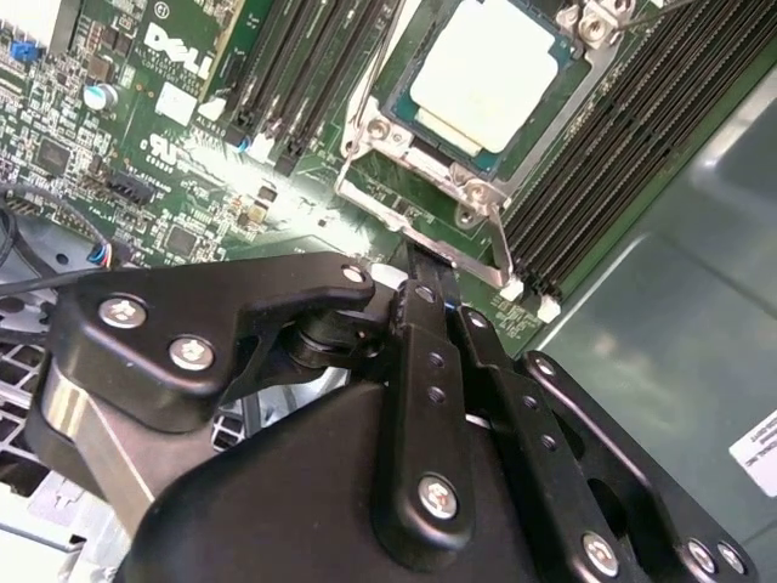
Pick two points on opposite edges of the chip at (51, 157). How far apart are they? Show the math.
Real size ≈ 1.2 cm
Endpoints: (38, 152), (67, 164)
Size in the image = sqrt((67 - 38)^2 + (164 - 152)^2) = 31 px
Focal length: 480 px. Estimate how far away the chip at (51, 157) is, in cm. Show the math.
Depth = focal length * real size / size in the image = 480 * 1.2 / 31 = 18.6 cm
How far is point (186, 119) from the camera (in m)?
0.19
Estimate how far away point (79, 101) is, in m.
0.19
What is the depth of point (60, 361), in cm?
6.7
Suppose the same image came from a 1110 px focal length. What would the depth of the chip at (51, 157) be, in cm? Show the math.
Depth = focal length * real size / size in the image = 1110 * 1.2 / 31 = 43.0 cm
